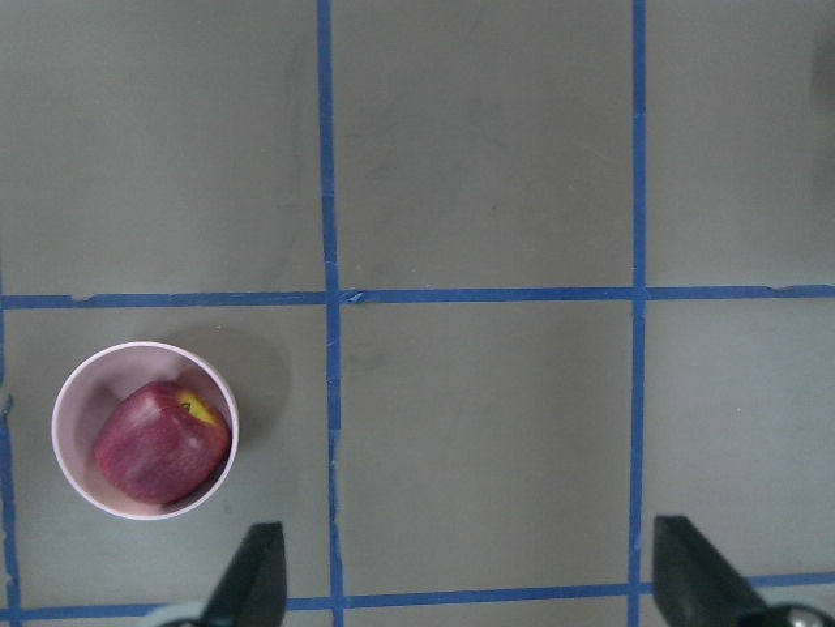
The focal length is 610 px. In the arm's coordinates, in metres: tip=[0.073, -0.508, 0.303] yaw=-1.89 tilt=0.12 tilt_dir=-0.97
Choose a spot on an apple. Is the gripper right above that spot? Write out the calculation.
Apple: pixel (163, 440)
Spot straight below the gripper: (411, 390)
Error right in the image ≈ -0.156 m
Error up in the image ≈ -0.018 m
Image right, in the arm's axes = (cos(yaw), sin(yaw)) = (cos(-1.89), sin(-1.89)) = (-0.314, -0.949)
Image up, in the arm's axes = (-sin(yaw), cos(yaw)) = (0.949, -0.314)
Move = error right × image right + error up × image up = -0.156 × (-0.314, -0.949) + (-0.018) × (0.949, -0.314) = (0.032, 0.154) m
Target = tip + move = (0.073, -0.508) + (0.032, 0.154) = (0.105, -0.354) m
Distance to move = √(0.032² + 0.154²) = 0.157 m
Lined up (within 0.02 m)? 0.157 ≥ 0.02, so no
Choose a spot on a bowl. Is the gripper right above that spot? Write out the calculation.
Bowl: pixel (120, 369)
Spot straight below the gripper: (411, 390)
Error right in the image ≈ -0.207 m
Error up in the image ≈ 0.022 m
Image right, in the arm's axes = (cos(yaw), sin(yaw)) = (cos(-1.89), sin(-1.89)) = (-0.314, -0.949)
Image up, in the arm's axes = (-sin(yaw), cos(yaw)) = (0.949, -0.314)
Move = error right × image right + error up × image up = -0.207 × (-0.314, -0.949) + 0.022 × (0.949, -0.314) = (0.086, 0.190) m
Target = tip + move = (0.073, -0.508) + (0.086, 0.190) = (0.159, -0.318) m
Distance to move = √(0.086² + 0.190²) = 0.209 m
Lined up (within 0.02 m)? 0.209 ≥ 0.02, so no
